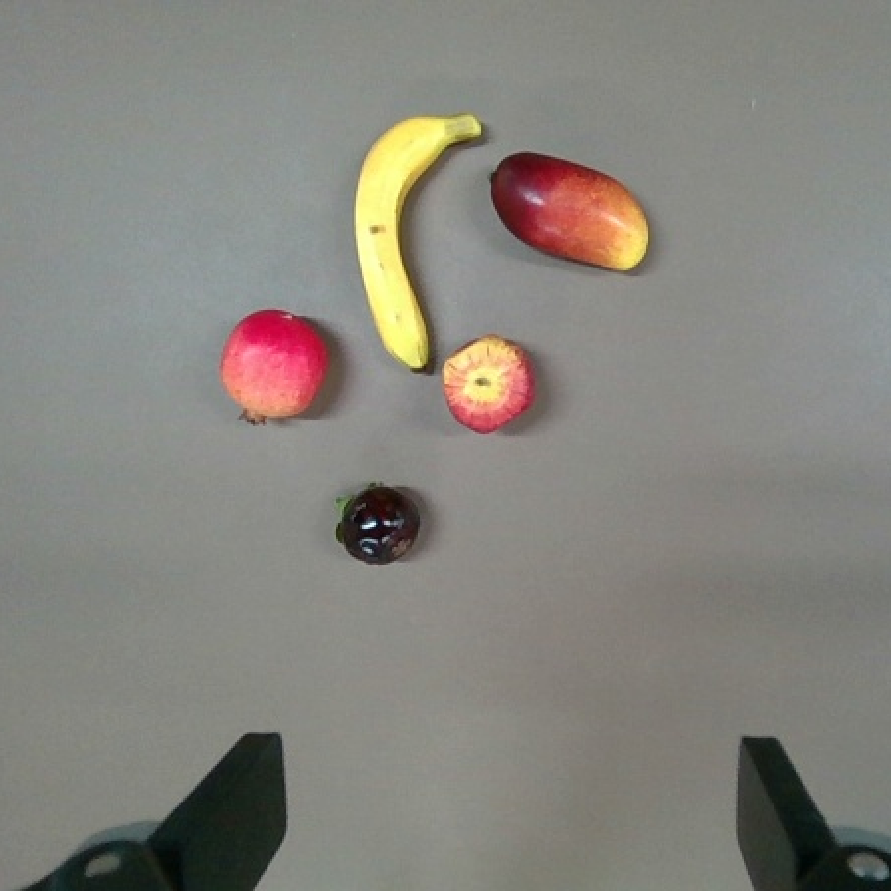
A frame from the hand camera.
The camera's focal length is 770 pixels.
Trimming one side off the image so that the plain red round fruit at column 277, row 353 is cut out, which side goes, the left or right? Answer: left
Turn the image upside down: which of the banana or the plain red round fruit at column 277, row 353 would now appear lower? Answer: the banana
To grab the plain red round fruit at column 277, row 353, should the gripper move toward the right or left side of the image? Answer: left
